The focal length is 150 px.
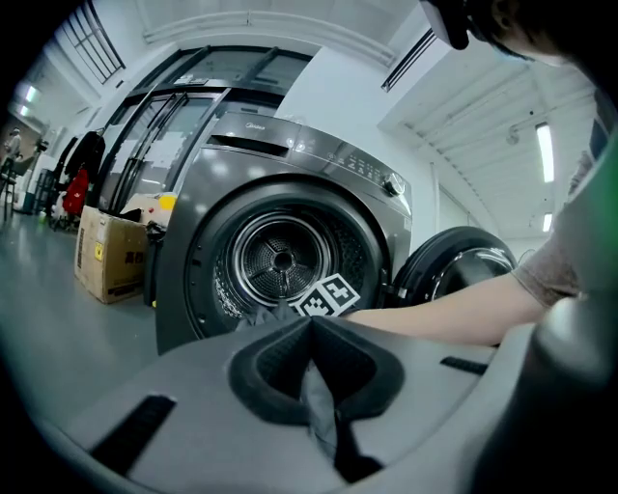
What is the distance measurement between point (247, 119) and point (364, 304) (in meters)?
0.544

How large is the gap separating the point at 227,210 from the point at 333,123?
1760mm

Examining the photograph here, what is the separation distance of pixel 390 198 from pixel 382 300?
0.268m

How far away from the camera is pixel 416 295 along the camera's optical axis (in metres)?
0.282

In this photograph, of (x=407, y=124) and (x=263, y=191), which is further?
(x=407, y=124)

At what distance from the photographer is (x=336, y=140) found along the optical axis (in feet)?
1.023

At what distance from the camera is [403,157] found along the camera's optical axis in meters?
1.564

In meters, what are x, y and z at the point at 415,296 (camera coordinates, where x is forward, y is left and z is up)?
(0.282, -0.246, -0.119)

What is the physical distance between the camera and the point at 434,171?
1735 millimetres

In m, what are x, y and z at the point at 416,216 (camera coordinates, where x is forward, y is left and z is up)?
(1.565, -1.347, 0.360)

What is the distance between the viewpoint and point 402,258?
0.358 metres

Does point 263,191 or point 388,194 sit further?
point 388,194

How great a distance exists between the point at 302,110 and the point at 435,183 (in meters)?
2.136

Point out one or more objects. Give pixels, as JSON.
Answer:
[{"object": "cardboard box", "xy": [112, 256]}]

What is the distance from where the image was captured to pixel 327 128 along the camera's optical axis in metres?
1.326

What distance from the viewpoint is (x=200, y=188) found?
0.238 meters

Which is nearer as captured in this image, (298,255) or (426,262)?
(426,262)

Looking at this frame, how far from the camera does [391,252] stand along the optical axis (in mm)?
345
